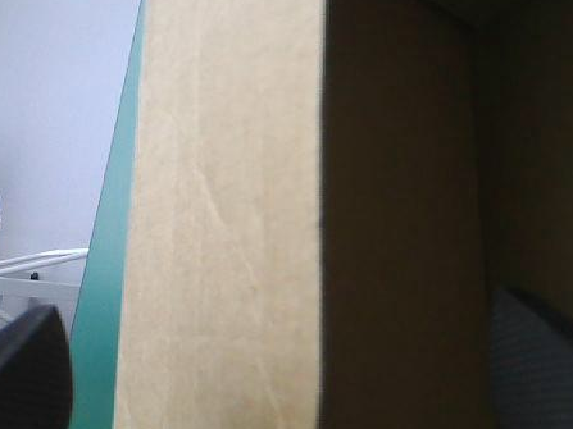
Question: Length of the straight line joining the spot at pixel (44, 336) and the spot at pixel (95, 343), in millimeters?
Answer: about 465 mm

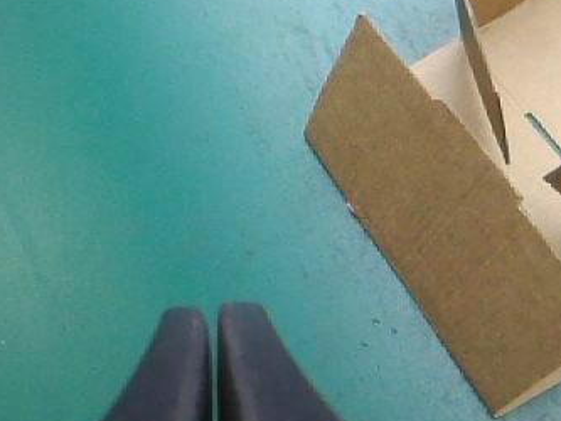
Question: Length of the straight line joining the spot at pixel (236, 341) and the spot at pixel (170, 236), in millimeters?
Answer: about 373 mm

